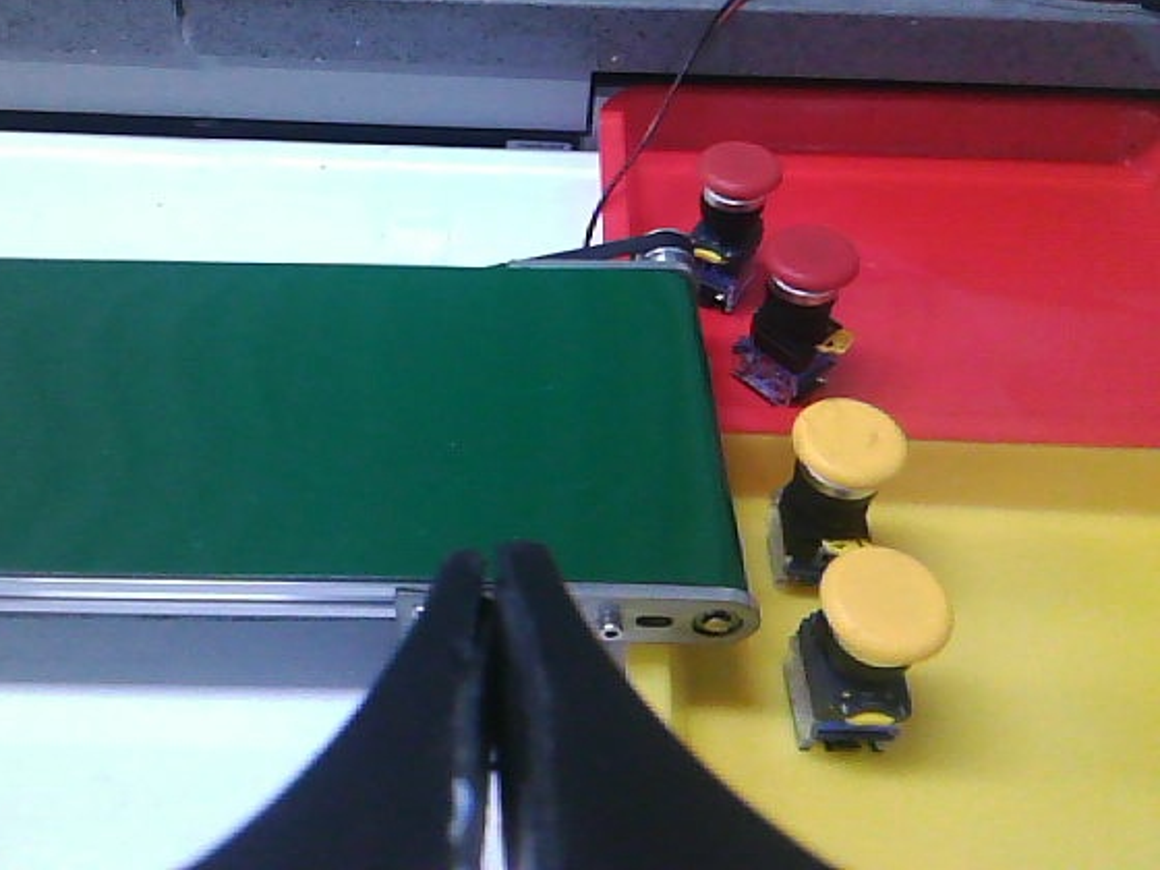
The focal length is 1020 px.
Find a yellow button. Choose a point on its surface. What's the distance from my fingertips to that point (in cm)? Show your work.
Where the fingertips would meet: pixel (516, 628), depth ≈ 11.7 cm
Yellow button: pixel (885, 605), depth ≈ 30.3 cm
Forward = object depth − fingertip depth = 30.3 − 11.7 = 18.6 cm
Right of the fingertips ≈ 11.4 cm
Down from the fingertips ≈ 4.4 cm
Distance = √(forward² + right² + down²) = √(18.6² + 11.4² + 4.4²) = 22.3 cm
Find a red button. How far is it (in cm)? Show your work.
Location: (738, 170)
Opposite edges: (701, 170), (781, 170)
Size in pixels = 781 − 701 = 80 px
Real size ≈ 3.5 cm
Distance from the camera = focal length × real size / size in pixels = 1020 × 3.5 / 80 = 44.6 cm
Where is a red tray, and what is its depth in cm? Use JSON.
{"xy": [1001, 212], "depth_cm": 55.3}
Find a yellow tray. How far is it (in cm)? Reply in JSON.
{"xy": [1024, 761], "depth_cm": 34.7}
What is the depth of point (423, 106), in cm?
59.1
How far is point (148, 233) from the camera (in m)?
0.55
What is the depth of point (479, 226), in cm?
55.1
